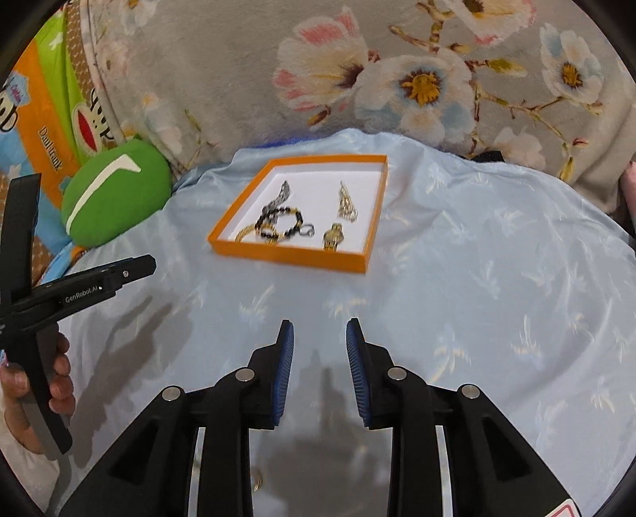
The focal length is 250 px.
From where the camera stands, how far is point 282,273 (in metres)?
0.269

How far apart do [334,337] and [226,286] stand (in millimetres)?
139

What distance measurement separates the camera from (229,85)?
0.362 m

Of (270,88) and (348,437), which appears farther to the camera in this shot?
(270,88)

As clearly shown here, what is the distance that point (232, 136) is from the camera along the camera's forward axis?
0.462m

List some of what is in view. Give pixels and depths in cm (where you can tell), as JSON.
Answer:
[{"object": "black bead bracelet", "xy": [278, 225]}, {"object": "pale chain", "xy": [347, 205]}, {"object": "green cushion", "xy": [113, 199], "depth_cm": 42.6}, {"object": "gold bangle", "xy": [249, 235]}, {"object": "grey floral blanket", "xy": [398, 72], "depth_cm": 29.0}, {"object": "silver ring", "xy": [308, 230]}]

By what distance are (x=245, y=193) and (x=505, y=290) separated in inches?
14.70

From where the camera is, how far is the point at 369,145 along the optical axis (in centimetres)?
37.2

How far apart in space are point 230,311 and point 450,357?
0.209m

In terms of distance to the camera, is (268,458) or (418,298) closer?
(268,458)

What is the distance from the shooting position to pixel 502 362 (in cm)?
15.1

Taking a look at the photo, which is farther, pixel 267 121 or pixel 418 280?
pixel 267 121

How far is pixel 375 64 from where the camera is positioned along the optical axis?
0.963ft

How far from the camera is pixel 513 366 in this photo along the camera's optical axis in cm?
14.5

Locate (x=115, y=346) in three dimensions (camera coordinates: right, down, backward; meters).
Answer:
(-0.248, 0.096, -0.211)

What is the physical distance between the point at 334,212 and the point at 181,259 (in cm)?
22.8

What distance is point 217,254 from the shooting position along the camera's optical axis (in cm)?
31.4

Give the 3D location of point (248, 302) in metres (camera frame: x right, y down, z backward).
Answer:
(-0.073, 0.035, -0.245)
